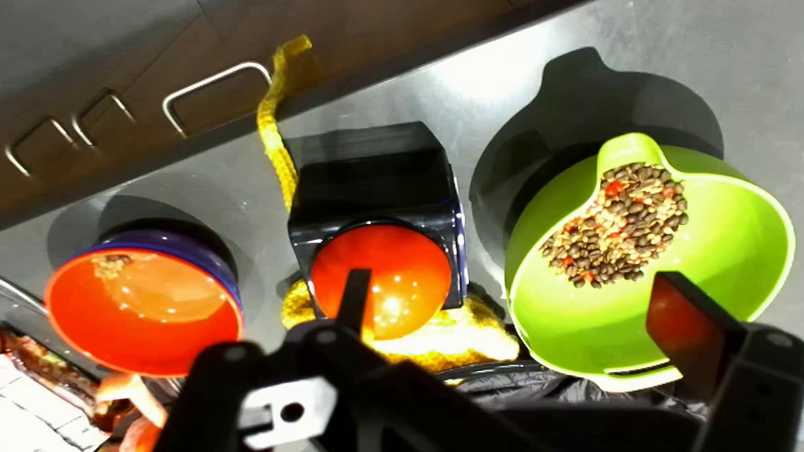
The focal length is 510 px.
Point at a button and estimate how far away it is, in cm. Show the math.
Location: (418, 281)
Endpoints: (323, 247), (439, 310)
Size in pixels = sqrt((439 - 323)**2 + (310 - 247)**2) = 132 px
Actual size ~ 8.3 cm
Depth = focal length * actual size / size in pixels = 510 * 8.3 / 132 = 32.1 cm
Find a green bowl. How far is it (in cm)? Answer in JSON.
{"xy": [726, 229], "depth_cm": 38.9}
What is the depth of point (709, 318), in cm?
13.0
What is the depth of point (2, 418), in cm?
47.7
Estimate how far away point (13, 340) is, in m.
0.458
